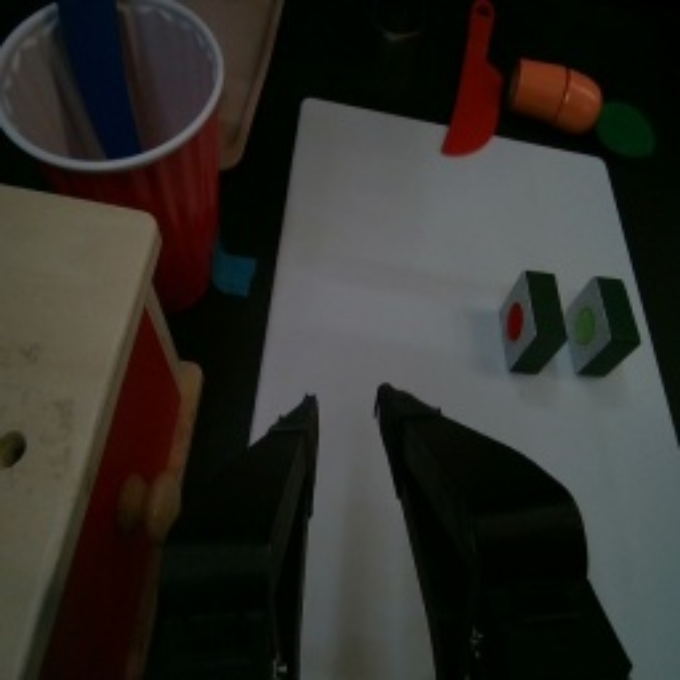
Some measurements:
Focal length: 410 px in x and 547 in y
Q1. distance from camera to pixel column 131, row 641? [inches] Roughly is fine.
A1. Approximately 7 inches.

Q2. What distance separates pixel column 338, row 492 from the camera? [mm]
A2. Approximately 220 millimetres.

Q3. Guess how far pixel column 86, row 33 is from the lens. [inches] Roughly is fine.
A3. Approximately 8 inches.

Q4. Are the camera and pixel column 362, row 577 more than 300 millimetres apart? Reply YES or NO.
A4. NO.

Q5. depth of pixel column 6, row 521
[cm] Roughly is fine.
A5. Approximately 11 centimetres.

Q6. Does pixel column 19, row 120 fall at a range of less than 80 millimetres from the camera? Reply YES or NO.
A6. NO.

